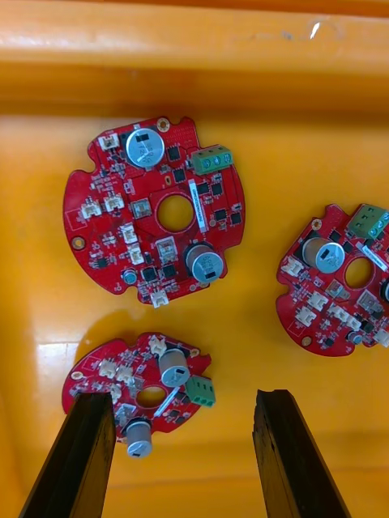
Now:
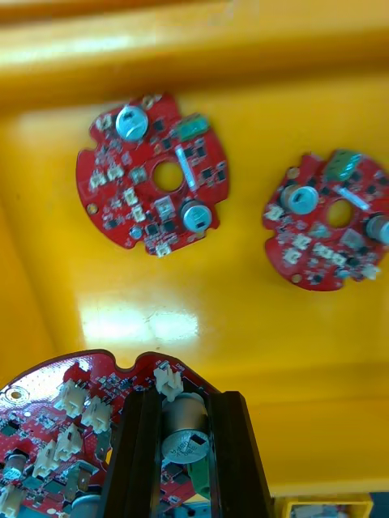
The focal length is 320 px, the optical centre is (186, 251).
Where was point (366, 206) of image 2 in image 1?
[385, 267]
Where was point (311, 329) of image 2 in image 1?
[309, 394]
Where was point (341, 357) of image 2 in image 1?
[336, 424]
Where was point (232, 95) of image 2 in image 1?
[259, 131]
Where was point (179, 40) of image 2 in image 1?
[241, 54]
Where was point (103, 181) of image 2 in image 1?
[98, 212]
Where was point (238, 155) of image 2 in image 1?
[257, 198]
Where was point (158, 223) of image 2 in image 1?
[156, 267]
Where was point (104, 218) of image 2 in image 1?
[91, 255]
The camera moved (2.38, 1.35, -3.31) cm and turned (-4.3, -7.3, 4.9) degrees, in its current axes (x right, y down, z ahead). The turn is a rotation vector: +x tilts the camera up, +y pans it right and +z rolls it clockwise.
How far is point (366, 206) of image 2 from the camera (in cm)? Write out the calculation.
Match in image 1: (385, 267)
Lens distortion: small
With the camera's turn undone = (385, 267) rotated by (4.3, 7.3, -4.9) degrees = (447, 223)
Disparity in x = 447 − 366 = 81 px
Pixels from centre = 447 − 186 = 261 px
Depth = (focal length × move right − pixels from centre × move ahead) / disparity = (320 × 2.38 − 261 × (-3.31)) / 81 = (761.6 − (-863.91)) / 81 = 1625.51 / 81 = 20.1 cm
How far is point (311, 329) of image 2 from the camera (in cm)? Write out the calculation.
Match in image 1: (309, 394)
Lens distortion: small
With the camera's turn undone = (309, 394) rotated by (4.3, 7.3, -4.9) degrees = (365, 361)
Disparity in x = 365 − 311 = 54 px
Pixels from centre = 365 − 186 = 179 px
Depth = (focal length × move right − pixels from centre × move ahead) / disparity = (320 × 2.38 − 179 × (-3.31)) / 54 = (761.6 − (-592.49)) / 54 = 1354.09 / 54 = 25.1 cm
